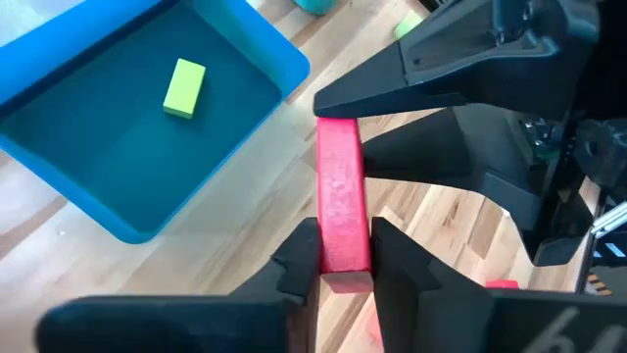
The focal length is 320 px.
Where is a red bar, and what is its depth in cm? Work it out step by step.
Pixel: (341, 191)
Edge pixels: (336, 118), (347, 293)
Size in pixels = √((347 - 336)² + (293 - 118)²) = 175 px
True size ≈ 5.9 cm
Distance from the camera = focal length · true size / size in pixels = 320 · 5.9 / 175 = 10.8 cm
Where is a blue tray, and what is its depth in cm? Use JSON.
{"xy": [59, 127], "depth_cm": 30.2}
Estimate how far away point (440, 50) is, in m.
0.10
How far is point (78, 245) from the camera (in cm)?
29.0
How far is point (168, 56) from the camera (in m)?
0.36
